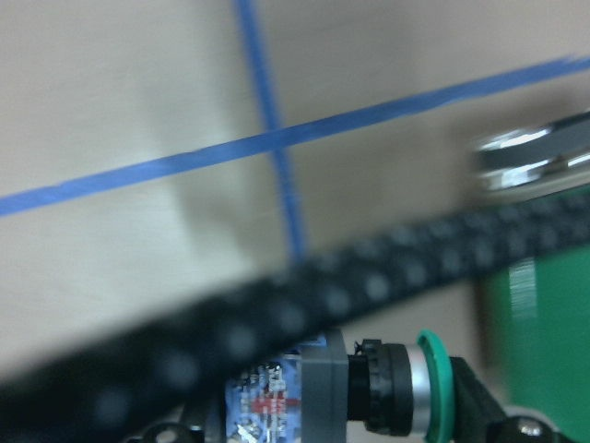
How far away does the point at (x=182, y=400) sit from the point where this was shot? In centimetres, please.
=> 13.4
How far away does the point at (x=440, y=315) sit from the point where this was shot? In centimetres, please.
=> 27.3
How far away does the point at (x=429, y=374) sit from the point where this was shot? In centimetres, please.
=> 13.8
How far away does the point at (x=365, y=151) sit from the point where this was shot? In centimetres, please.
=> 25.7
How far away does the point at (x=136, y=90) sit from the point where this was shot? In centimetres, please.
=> 23.8
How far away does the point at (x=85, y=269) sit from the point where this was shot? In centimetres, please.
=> 25.8
